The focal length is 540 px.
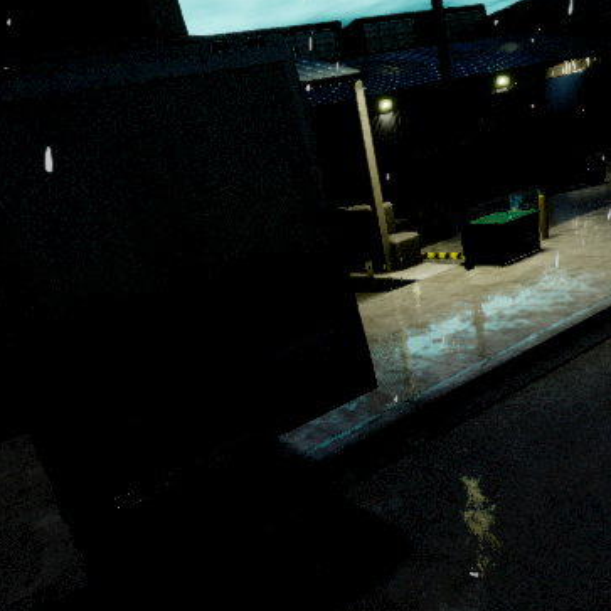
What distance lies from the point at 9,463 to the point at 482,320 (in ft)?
28.5

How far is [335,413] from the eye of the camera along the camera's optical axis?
305 inches

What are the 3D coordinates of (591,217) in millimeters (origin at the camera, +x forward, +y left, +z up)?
(16856, -8620, 2535)

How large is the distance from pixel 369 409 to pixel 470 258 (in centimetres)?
766

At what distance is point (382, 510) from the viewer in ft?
18.8

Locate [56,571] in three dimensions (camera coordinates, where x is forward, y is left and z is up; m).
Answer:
(5.47, 2.69, -2.88)

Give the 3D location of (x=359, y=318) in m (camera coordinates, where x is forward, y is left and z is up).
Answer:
(4.51, -0.45, -0.13)

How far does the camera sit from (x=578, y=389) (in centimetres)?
742

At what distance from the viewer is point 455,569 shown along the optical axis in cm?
469

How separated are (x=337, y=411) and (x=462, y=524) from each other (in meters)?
2.82

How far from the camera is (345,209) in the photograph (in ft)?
61.3

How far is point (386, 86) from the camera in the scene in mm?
24561

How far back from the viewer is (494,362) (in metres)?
8.18

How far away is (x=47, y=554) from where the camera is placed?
19.1 feet

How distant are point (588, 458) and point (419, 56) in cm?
2864

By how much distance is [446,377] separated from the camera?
318 inches

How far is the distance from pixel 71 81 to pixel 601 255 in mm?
12358
